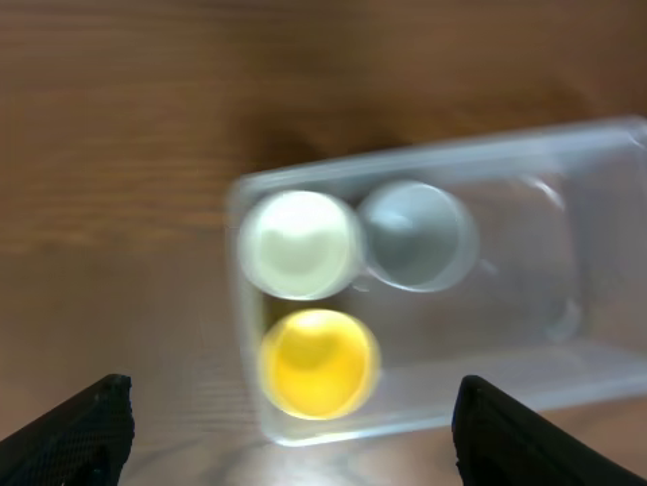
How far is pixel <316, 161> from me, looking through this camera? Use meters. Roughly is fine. Roughly 0.40 m.
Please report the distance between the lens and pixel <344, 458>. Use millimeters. Roughly 393 mm.
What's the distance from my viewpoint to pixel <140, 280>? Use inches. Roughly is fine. Roughly 15 in.
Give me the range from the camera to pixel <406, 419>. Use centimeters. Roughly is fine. Roughly 32 cm.
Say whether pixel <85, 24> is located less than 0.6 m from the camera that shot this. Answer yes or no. Yes.
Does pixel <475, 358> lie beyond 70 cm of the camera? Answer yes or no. No.
